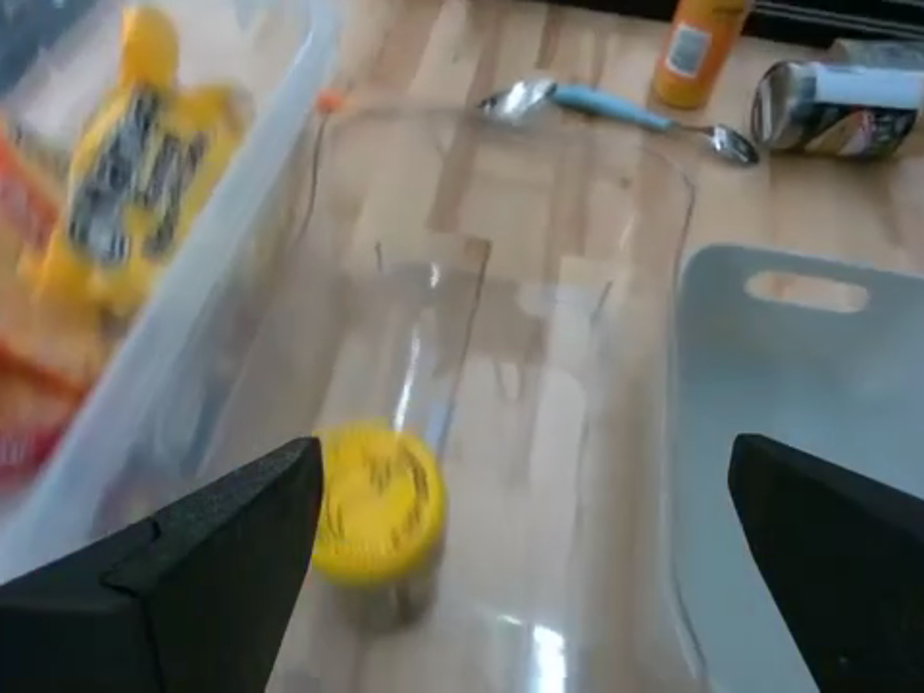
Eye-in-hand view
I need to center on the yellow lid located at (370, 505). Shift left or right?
left
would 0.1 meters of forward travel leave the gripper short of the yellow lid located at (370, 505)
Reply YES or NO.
NO
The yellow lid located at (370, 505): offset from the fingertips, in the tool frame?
left: 0.041 meters, down: 0.051 meters, forward: 0.063 meters
